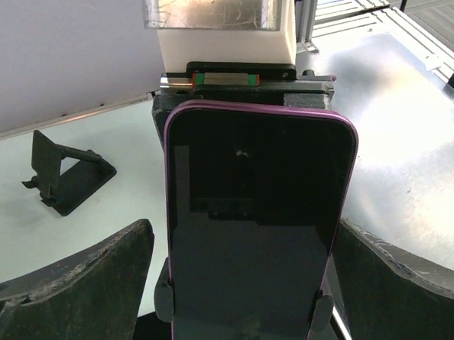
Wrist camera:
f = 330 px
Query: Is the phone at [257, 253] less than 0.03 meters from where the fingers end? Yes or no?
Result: Yes.
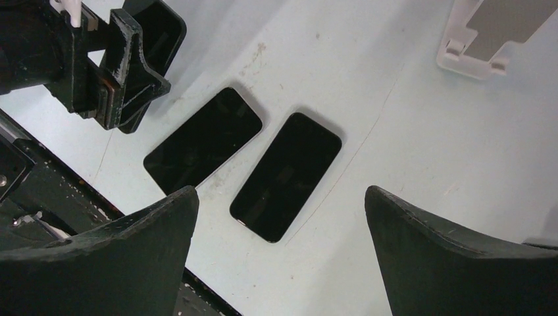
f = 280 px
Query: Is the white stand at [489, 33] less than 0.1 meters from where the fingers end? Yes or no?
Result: No.
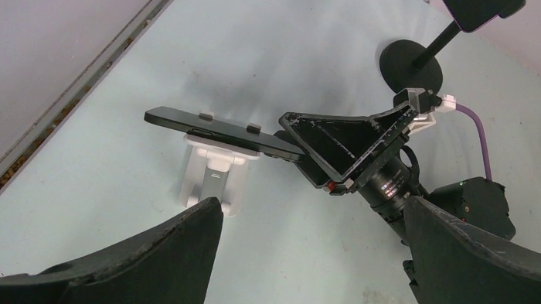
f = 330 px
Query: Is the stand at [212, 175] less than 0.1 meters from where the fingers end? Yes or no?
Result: No.
